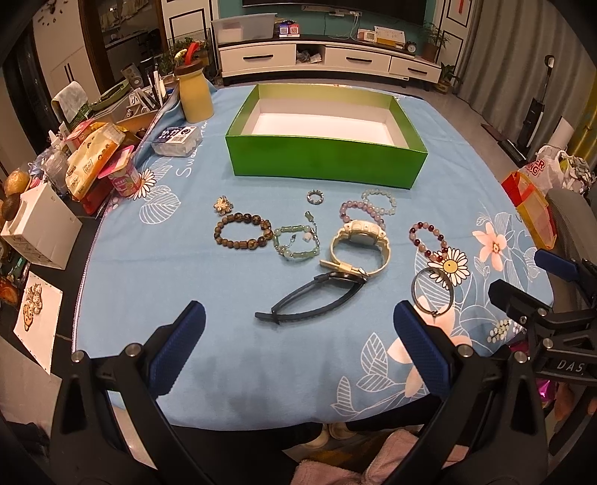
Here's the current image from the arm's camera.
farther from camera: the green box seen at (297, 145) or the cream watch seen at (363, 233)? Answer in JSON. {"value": "green box"}
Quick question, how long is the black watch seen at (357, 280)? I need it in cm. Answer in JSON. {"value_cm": 10.5}
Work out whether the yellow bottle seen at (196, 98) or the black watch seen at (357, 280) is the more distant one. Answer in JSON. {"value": "yellow bottle"}
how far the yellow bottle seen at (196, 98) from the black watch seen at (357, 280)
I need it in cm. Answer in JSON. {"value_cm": 46.4}
